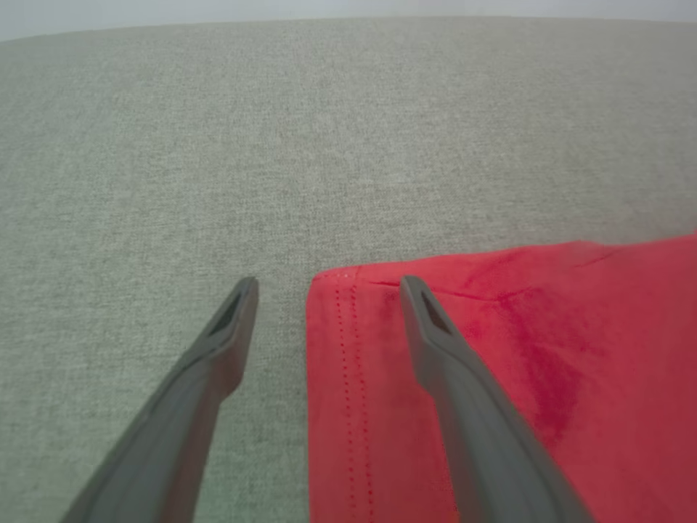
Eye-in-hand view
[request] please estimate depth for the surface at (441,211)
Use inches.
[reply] 6.0 in
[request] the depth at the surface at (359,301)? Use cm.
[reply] 12.4 cm
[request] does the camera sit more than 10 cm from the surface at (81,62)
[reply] Yes
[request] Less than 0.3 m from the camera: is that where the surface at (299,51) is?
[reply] Yes
